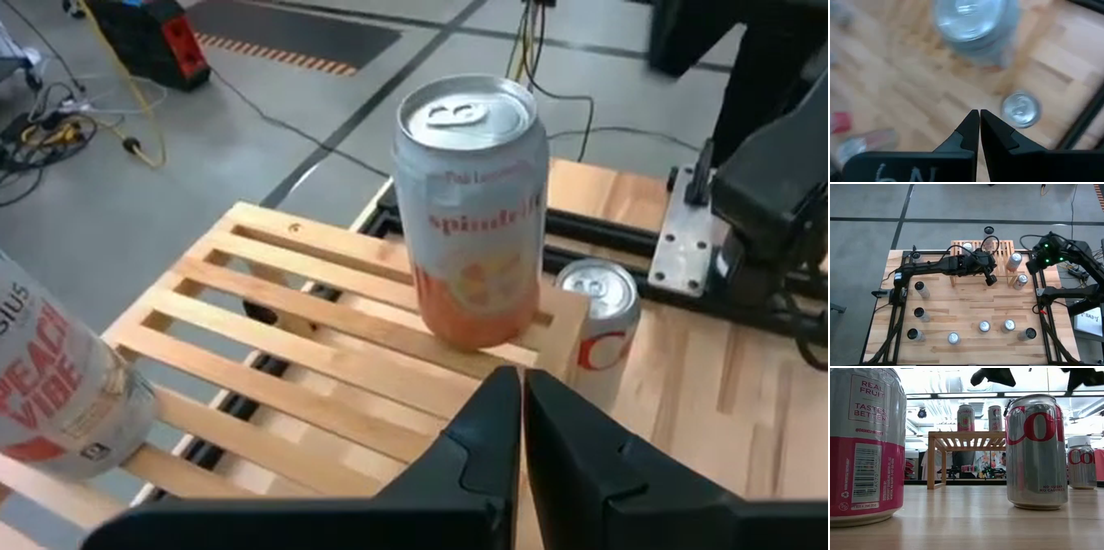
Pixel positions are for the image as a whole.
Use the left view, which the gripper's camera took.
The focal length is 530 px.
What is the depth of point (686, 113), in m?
2.214
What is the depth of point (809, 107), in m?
0.355
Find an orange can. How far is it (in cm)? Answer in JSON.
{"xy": [470, 214], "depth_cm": 20.0}
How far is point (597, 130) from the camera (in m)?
2.177
